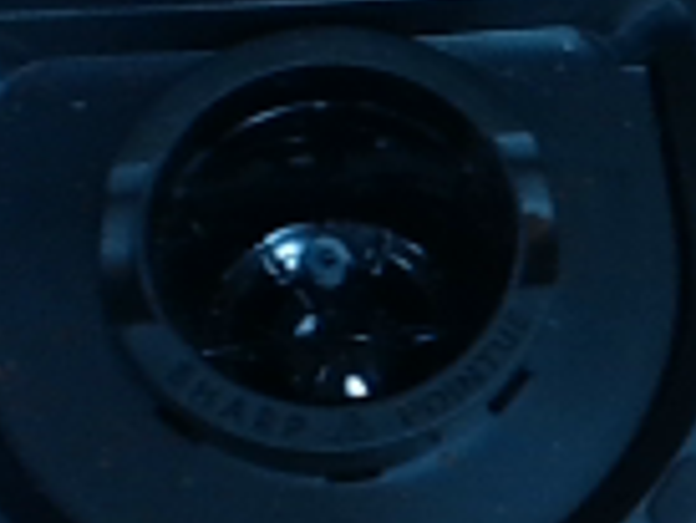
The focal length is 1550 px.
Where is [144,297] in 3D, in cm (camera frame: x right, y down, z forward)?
(-2.5, 0.4, 19.5)

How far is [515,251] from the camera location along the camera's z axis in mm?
200

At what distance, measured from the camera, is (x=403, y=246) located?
0.788ft

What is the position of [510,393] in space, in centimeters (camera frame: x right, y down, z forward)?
(2.1, 1.7, 20.0)

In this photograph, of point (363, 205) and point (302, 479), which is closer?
point (302, 479)

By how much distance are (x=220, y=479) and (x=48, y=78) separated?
0.199 feet

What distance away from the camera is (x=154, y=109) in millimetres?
205

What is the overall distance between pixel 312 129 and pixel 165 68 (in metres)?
0.02

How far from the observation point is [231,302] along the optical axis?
0.771ft

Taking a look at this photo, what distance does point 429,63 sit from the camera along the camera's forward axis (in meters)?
0.21

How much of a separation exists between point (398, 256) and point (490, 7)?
4.5 centimetres

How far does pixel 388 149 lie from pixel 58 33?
48 mm

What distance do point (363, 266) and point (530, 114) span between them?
0.04 meters

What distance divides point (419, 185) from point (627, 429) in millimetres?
51

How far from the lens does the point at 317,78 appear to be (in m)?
0.21

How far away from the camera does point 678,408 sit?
0.19 meters

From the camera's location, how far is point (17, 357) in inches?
7.87

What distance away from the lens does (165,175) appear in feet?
0.67

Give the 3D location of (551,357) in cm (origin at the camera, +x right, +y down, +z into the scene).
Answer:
(2.6, 1.3, 20.1)

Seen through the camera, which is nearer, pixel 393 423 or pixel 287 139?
pixel 393 423

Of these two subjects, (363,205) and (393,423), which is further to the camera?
(363,205)
